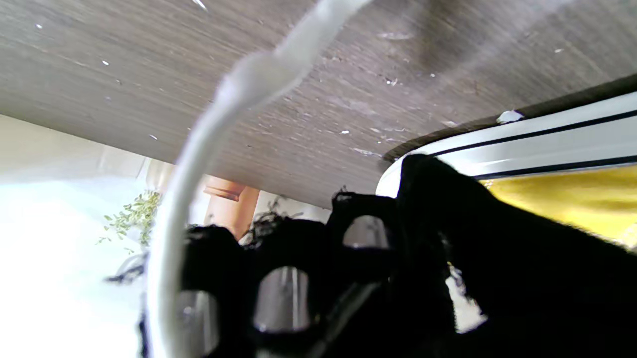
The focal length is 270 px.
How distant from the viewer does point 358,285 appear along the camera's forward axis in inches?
2.64

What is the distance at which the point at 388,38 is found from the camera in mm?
102

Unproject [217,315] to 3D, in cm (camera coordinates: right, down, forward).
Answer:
(-2.2, 3.0, 6.1)

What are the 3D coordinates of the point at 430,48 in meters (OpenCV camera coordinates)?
(0.044, -0.052, 0.104)

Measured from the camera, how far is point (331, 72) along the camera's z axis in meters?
0.127

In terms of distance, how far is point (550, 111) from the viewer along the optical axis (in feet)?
0.427

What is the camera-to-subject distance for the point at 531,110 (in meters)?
0.132

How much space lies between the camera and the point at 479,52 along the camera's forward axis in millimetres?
103

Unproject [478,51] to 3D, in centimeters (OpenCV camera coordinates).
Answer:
(6.1, -5.0, 10.2)

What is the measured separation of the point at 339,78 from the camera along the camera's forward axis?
13.0cm

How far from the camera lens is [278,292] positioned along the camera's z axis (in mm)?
60

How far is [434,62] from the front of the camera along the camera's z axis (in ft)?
0.366
